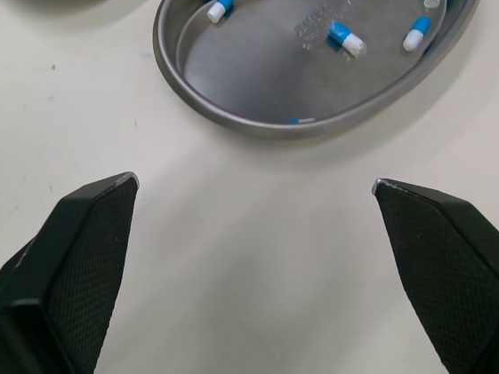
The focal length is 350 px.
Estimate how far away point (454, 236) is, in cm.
6.8
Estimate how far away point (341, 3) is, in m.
0.193
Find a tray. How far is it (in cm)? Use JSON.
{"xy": [261, 72], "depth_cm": 18.4}
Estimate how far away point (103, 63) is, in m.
0.190
